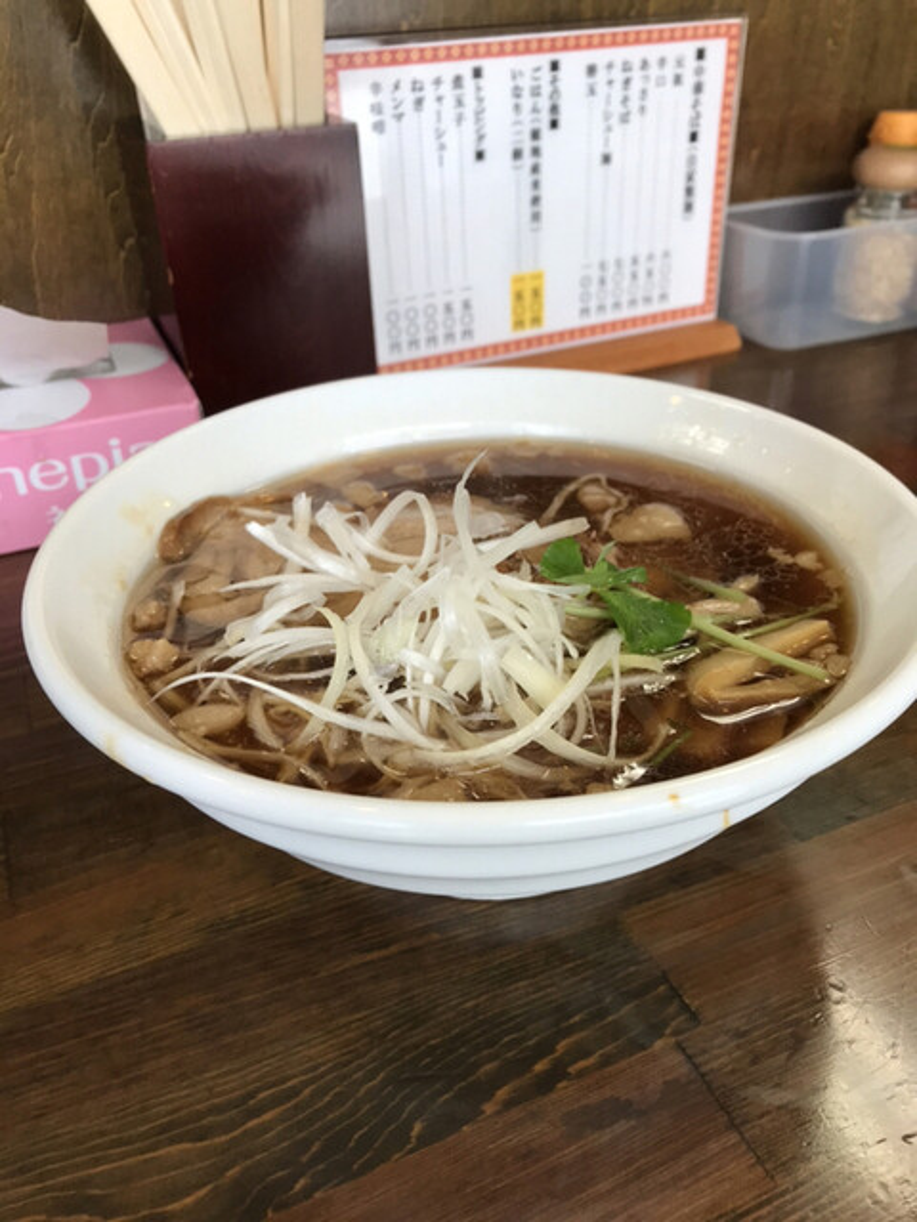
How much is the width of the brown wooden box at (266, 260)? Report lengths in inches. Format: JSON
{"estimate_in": 4.1}
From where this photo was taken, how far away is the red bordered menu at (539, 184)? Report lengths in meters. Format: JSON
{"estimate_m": 0.955}
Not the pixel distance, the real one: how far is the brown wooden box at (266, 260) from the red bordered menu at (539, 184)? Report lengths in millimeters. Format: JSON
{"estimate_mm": 225}
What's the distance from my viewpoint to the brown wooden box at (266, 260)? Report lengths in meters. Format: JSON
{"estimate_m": 0.811}
